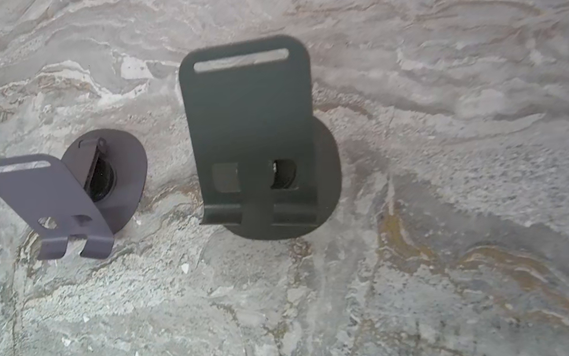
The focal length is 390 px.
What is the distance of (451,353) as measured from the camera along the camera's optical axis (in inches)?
8.58

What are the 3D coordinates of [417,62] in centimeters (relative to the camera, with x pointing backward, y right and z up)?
(-27.2, 7.5, 6.6)

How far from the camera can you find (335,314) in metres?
0.226

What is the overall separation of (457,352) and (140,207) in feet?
0.624

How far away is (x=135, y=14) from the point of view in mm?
321

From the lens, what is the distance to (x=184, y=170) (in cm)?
26.4

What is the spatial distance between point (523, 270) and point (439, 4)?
15.5cm

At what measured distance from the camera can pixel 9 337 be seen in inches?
9.25

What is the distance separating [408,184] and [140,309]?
0.568 feet

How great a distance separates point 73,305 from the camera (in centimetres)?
23.8

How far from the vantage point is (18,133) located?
0.966 feet

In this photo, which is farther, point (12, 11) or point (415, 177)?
point (12, 11)

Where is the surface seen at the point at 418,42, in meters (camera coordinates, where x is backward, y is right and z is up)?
(-0.276, 0.077, 0.079)

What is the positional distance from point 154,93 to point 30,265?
155 mm

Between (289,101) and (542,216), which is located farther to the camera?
(542,216)

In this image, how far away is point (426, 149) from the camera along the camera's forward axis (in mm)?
253

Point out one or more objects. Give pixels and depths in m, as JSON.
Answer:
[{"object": "purple stand", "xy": [58, 201], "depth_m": 0.205}, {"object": "empty dark grey stand", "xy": [257, 142], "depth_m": 0.188}]
